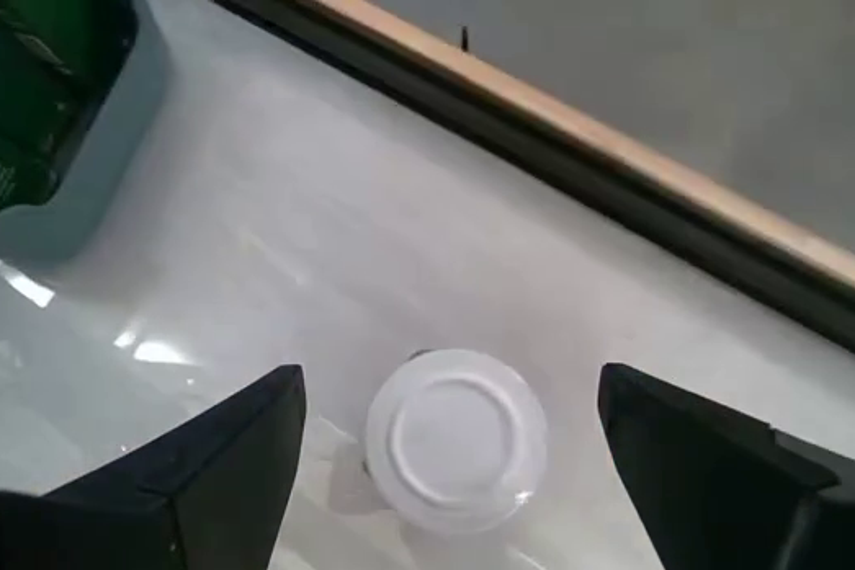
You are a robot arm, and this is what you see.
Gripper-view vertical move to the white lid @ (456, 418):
Down
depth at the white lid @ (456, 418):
0.128m
